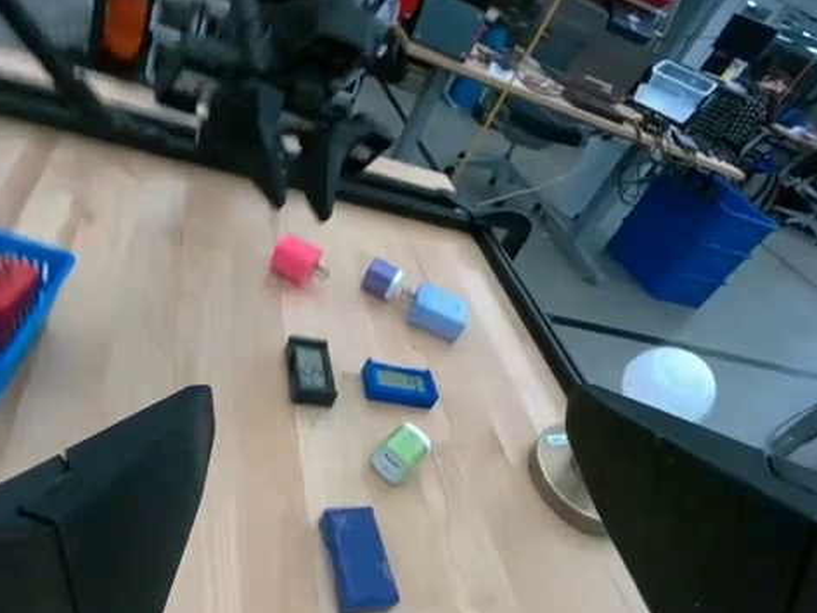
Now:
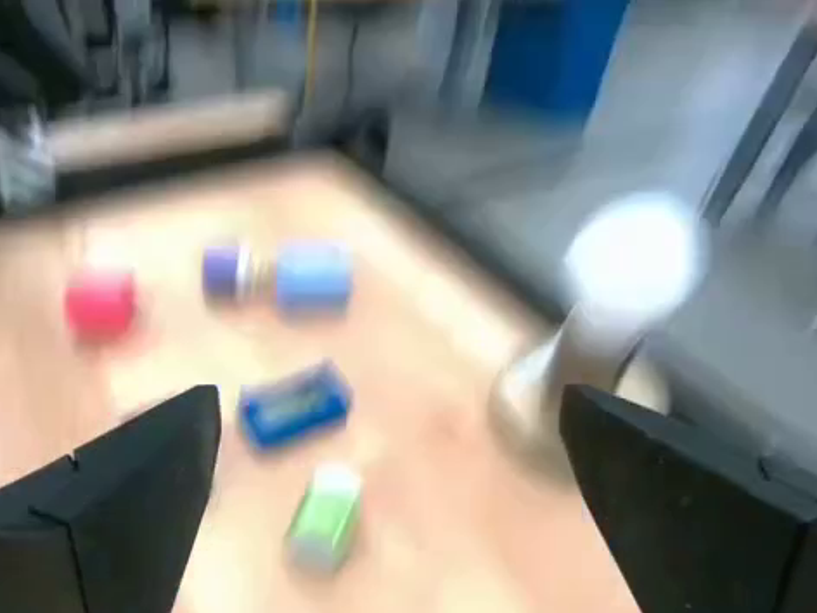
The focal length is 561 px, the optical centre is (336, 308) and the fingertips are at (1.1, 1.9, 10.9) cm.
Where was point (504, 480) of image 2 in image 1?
[522, 498]
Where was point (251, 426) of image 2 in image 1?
[365, 384]
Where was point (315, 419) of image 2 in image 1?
[408, 401]
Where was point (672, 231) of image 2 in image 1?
[706, 374]
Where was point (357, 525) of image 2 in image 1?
[416, 470]
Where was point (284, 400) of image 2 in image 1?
[393, 376]
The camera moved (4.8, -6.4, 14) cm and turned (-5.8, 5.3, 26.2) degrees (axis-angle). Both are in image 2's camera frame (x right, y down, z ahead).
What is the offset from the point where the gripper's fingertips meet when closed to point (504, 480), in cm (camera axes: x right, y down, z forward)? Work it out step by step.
In image 1: (522, 498)
Lens distortion: small
Corrected for the turn = (522, 498) rotated by (5.8, -5.3, -26.2) degrees = (513, 350)
Disparity in y = 350 - 480 = -130 px
Pixels from centre = 350 - 308 = 42 px
Depth = (focal length * move down - pixels from centre * move ahead) / disparity = (561 * (-6.4) - 42 * 14) / (-130) = (-3590.4 - 588) / (-130) = -4178.4 / (-130) = 32.1 cm
Right of the camera = (x - centre x) * depth / focal length = (504 - 336) * 32.1 / 561 = 9.6 cm
Down from the camera = (y - centre y) * depth / focal length = (480 - 308) * 32.1 / 561 = 9.8 cm
From the fingertips = (right, down, depth) - fingertips = (9.6, 9.8, 32.1) - (1.1, 1.9, 10.9) = (8.5, 7.9, 21.2) cm
If I closed now, would that point be between the fingertips? no
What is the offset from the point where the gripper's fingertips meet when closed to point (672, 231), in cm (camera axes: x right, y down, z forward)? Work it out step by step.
In image 1: (706, 374)
Lens distortion: small
Corrected for the turn = (706, 374) rotated by (5.8, -5.3, -26.2) degrees = (619, 166)
Disparity in y = 166 - 231 = -65 px
Pixels from centre = 166 - 308 = -142 px
Depth = (focal length * move down - pixels from centre * move ahead) / disparity = (561 * (-6.4) - (-142) * 14) / (-65) = (-3590.4 - (-1988)) / (-65) = -1602.4 / (-65) = 24.7 cm
Right of the camera ~ 15.0 cm
Down from the camera ~ -3.4 cm
From the fingertips = (right, down, depth) - fingertips = (15.0, -3.4, 24.7) - (1.1, 1.9, 10.9) = (13.9, -5.3, 13.8) cm
If I closed now, would that point be between the fingertips? no
